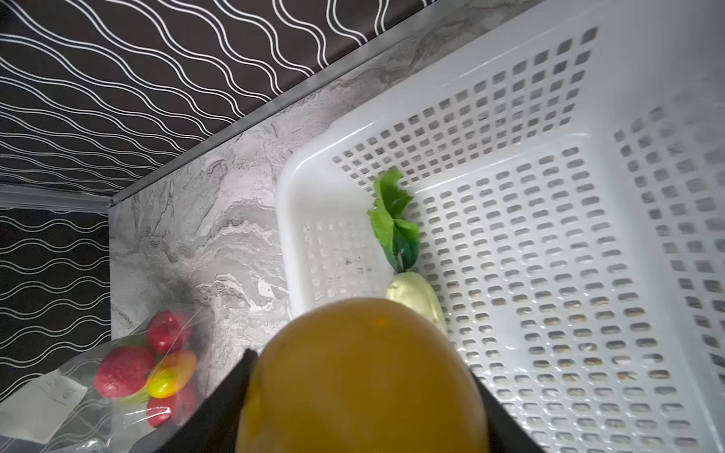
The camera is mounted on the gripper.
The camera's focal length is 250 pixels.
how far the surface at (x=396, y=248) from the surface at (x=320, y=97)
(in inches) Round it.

about 8 inches

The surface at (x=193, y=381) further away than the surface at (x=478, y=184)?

yes

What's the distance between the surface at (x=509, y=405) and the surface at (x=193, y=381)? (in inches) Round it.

about 16 inches

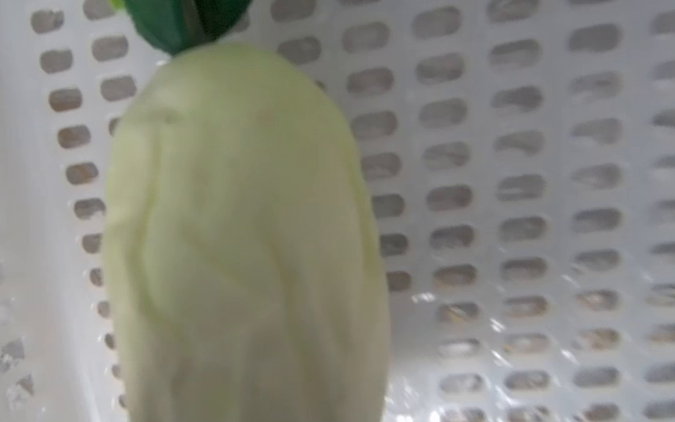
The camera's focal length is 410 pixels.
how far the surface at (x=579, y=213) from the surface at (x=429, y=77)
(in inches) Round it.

about 2 inches

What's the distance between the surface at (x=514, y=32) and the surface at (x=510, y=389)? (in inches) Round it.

about 3 inches

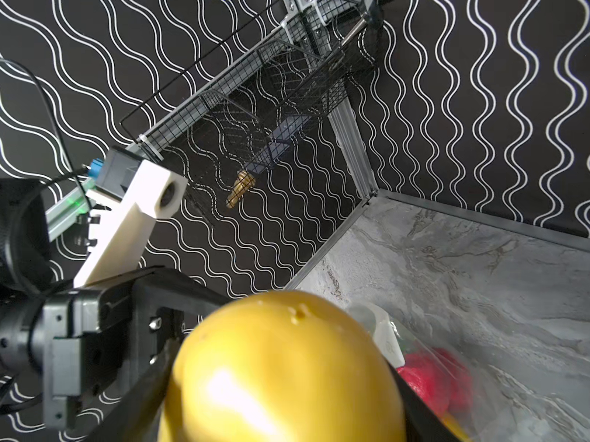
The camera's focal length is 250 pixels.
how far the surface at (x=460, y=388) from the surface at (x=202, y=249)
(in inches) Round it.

about 17 inches

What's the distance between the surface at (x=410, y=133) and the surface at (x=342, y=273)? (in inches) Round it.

about 12 inches

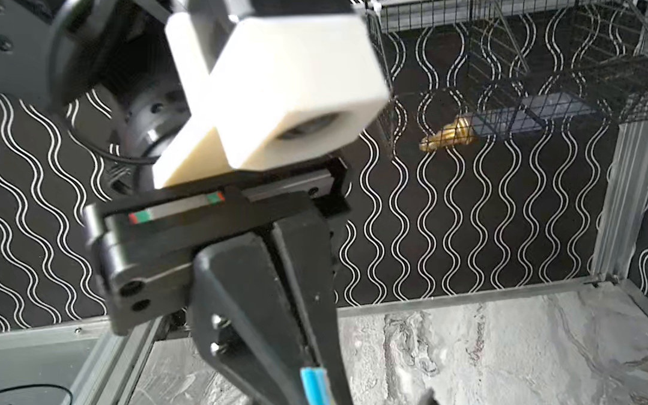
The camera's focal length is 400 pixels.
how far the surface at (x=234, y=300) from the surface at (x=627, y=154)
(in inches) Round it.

about 25 inches

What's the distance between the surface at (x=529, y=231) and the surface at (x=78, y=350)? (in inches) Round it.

about 28 inches

